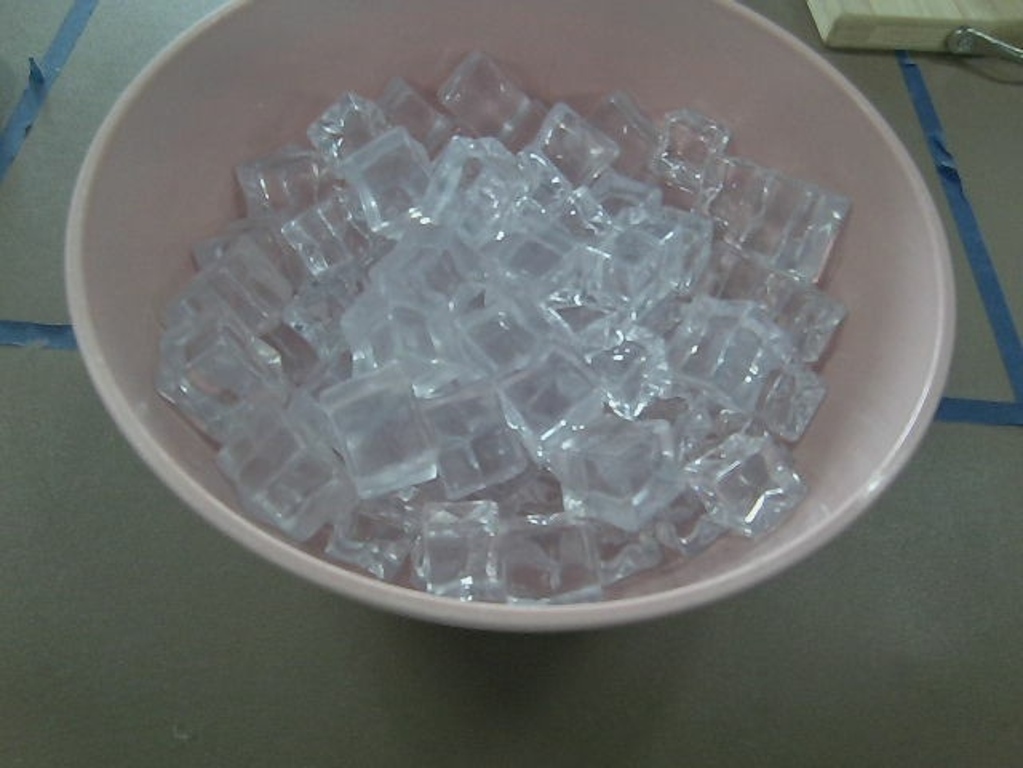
Toward the ice seen at (381, 439), the pink bowl seen at (240, 87) must move in the image in this vertical direction: down.
to get centred horizontally in the frame, the pink bowl seen at (240, 87) needs to go right.
